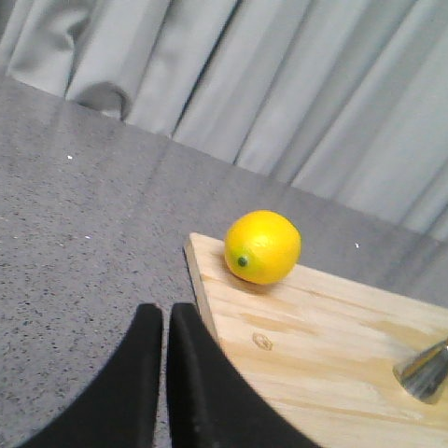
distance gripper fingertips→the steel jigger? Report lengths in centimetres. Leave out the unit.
35.6
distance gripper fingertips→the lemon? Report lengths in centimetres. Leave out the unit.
28.9
